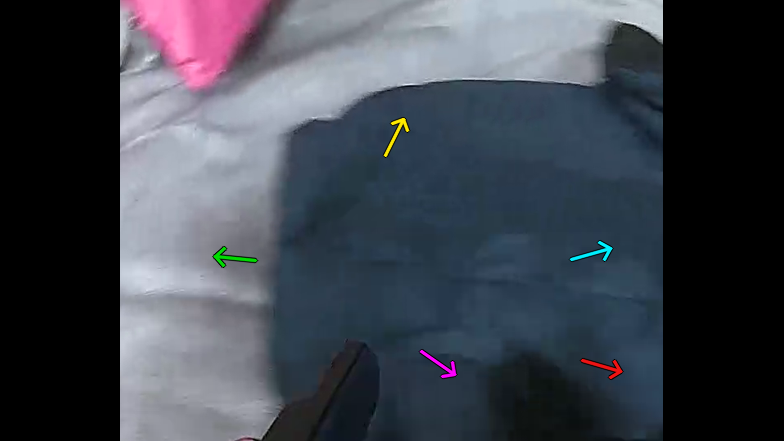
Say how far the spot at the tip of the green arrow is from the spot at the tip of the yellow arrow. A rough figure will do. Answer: 0.13 metres
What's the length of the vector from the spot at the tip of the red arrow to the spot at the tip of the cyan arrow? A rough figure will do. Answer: 0.06 metres
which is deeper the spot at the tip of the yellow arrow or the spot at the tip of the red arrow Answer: the spot at the tip of the yellow arrow
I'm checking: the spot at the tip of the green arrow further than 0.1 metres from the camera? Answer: yes
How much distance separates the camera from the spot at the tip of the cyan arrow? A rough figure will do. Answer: 0.20 metres
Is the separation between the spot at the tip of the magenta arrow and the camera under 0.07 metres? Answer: no
